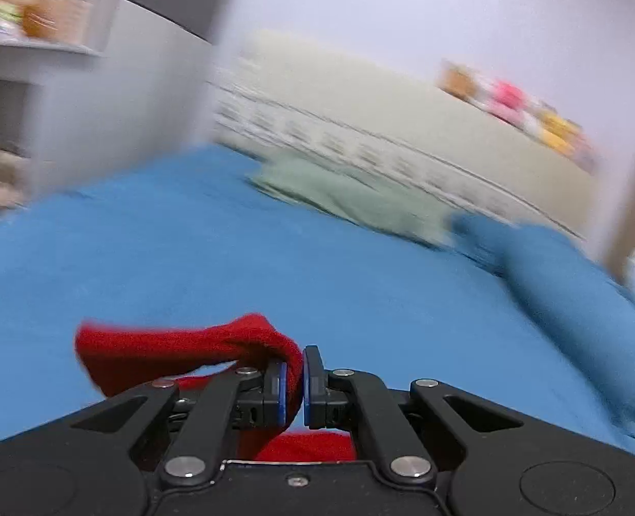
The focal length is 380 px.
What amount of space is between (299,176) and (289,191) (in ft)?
0.27

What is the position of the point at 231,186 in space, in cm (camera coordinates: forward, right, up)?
(104.6, -24.0, 20.3)

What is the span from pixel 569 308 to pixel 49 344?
984mm

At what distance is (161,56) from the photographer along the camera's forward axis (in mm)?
1077

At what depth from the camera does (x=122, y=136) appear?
1024 mm

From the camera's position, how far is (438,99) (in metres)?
1.45

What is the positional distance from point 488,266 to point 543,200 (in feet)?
2.01

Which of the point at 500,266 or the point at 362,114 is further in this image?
the point at 362,114

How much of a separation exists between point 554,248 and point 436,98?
2.675ft

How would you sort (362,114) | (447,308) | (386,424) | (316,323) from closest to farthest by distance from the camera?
(386,424) → (316,323) → (447,308) → (362,114)

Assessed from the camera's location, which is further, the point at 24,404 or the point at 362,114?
the point at 362,114

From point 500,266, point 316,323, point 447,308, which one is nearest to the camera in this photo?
point 316,323

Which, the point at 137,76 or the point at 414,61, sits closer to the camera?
the point at 137,76

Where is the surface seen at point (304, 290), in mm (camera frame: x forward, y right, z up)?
(640, -21, -54)

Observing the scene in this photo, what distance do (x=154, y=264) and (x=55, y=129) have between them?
0.52m

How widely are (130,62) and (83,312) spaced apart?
889 mm

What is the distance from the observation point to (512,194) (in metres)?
1.51

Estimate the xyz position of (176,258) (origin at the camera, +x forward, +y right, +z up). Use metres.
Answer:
(0.573, -0.221, 0.001)

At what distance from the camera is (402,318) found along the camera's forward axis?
2.180 ft

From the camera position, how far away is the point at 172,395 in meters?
0.09

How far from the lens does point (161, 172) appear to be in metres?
0.91

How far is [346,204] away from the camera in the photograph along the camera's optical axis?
1172 millimetres

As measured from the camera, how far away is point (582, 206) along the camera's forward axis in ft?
4.92
